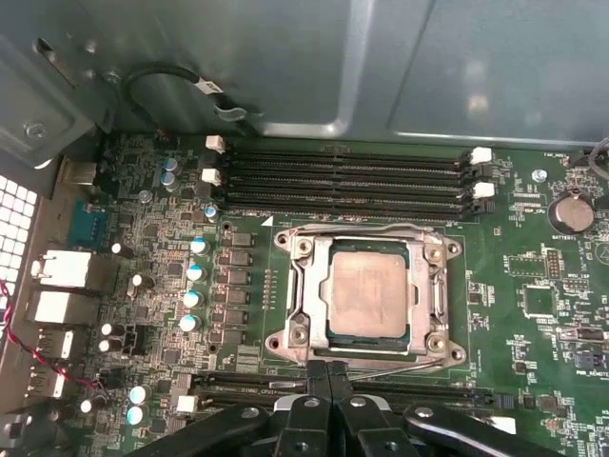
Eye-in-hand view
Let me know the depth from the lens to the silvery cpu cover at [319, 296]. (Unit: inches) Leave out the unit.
7.7
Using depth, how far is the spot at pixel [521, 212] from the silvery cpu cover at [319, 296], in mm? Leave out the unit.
125
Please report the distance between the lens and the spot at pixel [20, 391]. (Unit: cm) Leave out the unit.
17.4
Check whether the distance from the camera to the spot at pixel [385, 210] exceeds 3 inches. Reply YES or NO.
YES
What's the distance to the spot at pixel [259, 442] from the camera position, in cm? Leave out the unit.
10.1
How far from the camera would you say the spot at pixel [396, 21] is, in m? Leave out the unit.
0.142
